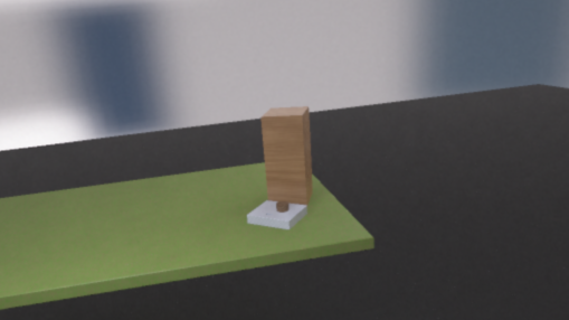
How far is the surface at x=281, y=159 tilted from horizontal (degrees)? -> 90
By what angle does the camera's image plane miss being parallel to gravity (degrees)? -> 16
